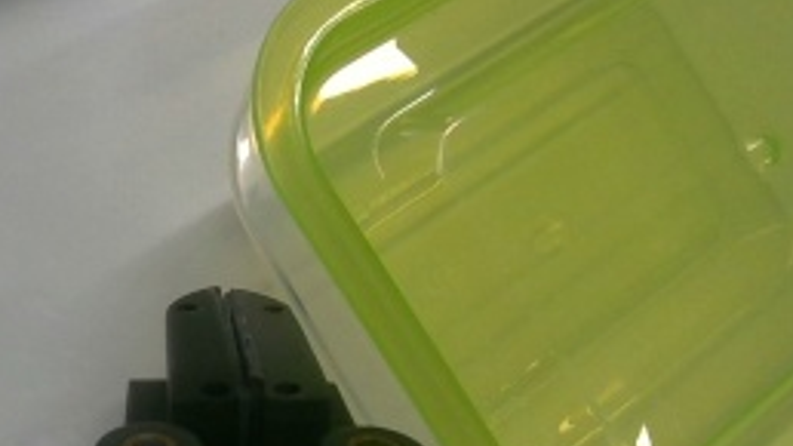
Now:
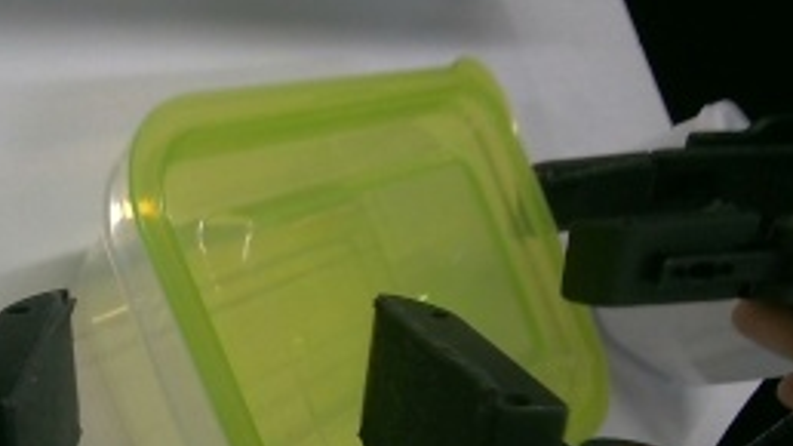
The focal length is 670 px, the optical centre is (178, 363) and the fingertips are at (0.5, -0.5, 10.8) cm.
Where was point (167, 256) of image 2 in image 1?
[311, 197]
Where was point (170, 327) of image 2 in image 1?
[325, 283]
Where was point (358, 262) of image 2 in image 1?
[644, 88]
